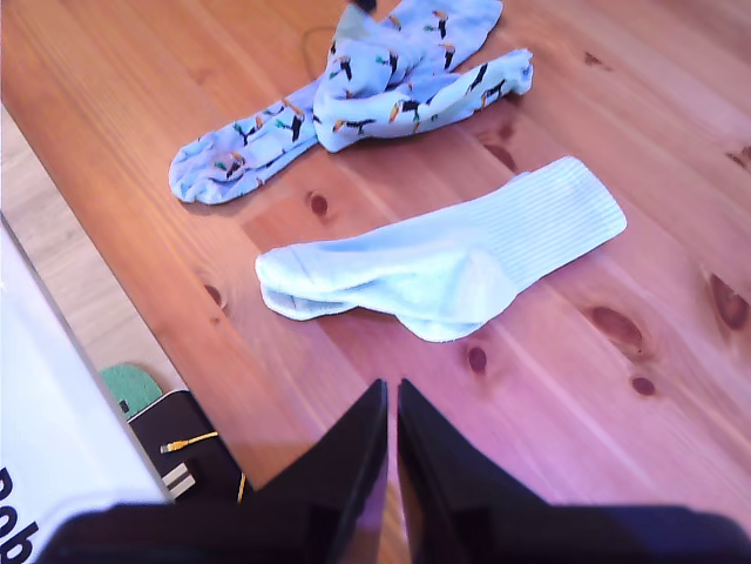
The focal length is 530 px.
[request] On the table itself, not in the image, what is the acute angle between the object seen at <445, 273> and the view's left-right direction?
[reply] 26°.
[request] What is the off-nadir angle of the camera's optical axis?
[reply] 26°.
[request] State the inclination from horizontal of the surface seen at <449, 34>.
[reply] 5°.
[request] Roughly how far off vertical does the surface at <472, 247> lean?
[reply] 61°.
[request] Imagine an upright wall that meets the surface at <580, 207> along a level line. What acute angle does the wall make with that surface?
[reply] 69°.
